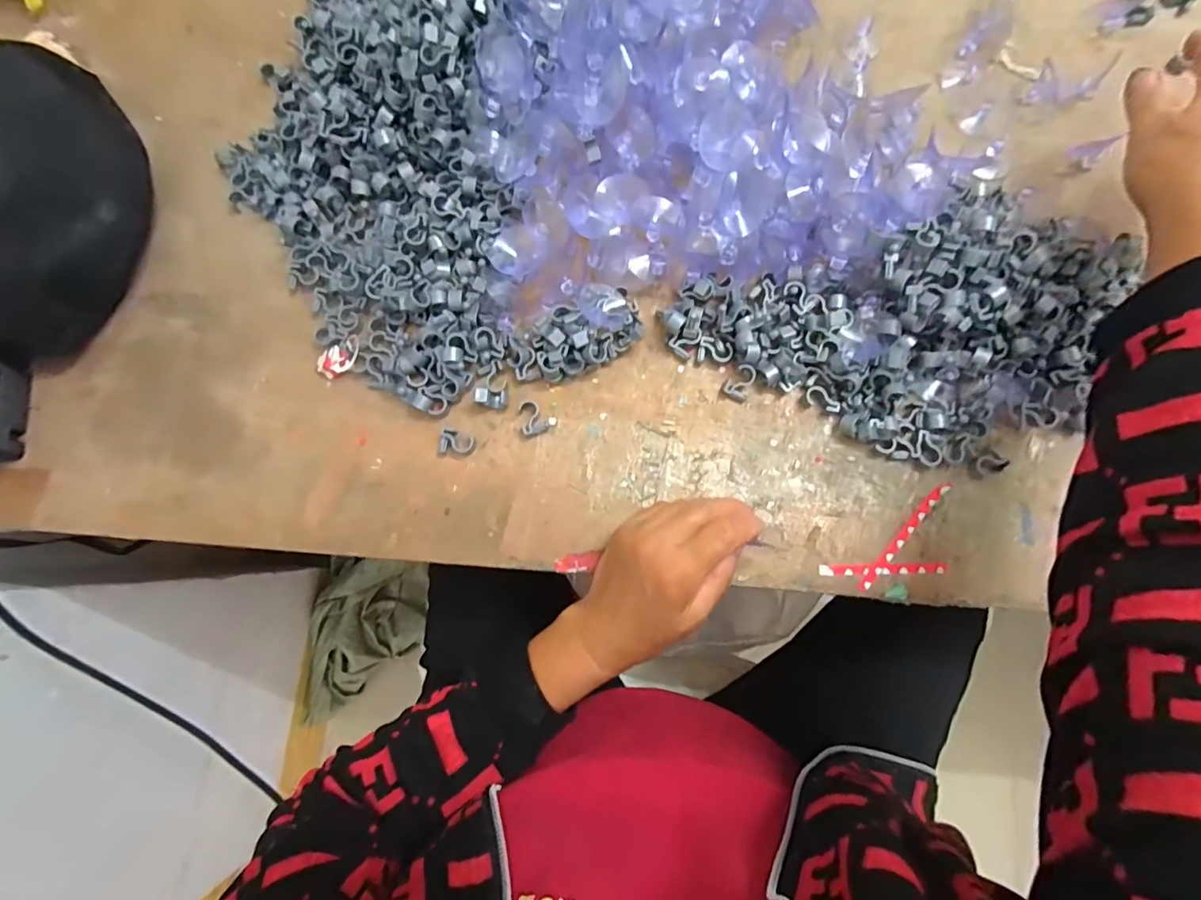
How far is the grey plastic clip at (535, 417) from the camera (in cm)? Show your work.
Edges: (521, 423), (557, 423)
Actual span ~ 2.7 cm
Span in the image = 557 - 521 = 36 px
Focal length ~ 520 px
Distance from the camera = focal length * actual span / span in the image = 520 * 2.7 / 36 = 39.0 cm
